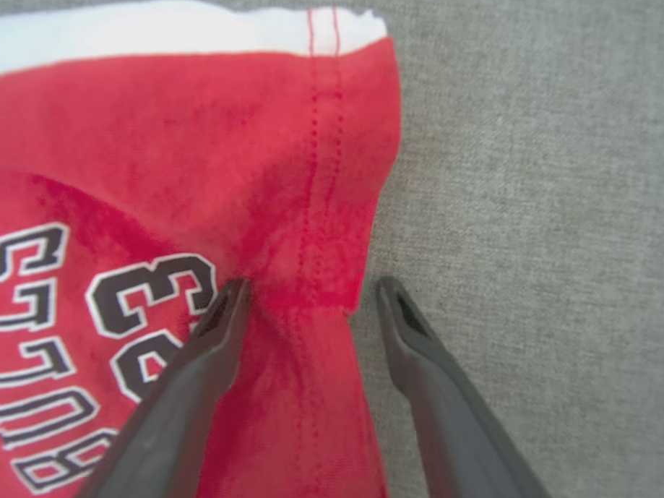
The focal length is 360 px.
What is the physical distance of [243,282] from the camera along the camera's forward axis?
0.097 meters

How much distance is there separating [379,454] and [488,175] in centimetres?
8.1

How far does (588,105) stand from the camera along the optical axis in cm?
9.5

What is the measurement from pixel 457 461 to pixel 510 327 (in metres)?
0.044

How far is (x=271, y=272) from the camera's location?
0.320ft

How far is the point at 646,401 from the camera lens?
8.9 cm

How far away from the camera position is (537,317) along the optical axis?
0.093 metres

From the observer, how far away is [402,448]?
0.305 feet

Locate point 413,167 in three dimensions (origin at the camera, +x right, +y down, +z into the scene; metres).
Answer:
(0.022, -0.022, 0.097)

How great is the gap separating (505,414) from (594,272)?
0.044m

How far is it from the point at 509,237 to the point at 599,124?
0.037m

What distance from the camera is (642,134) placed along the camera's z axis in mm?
93

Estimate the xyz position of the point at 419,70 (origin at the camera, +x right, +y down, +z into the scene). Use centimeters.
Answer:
(2.3, -4.8, 9.9)

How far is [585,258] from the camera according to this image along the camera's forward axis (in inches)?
3.63
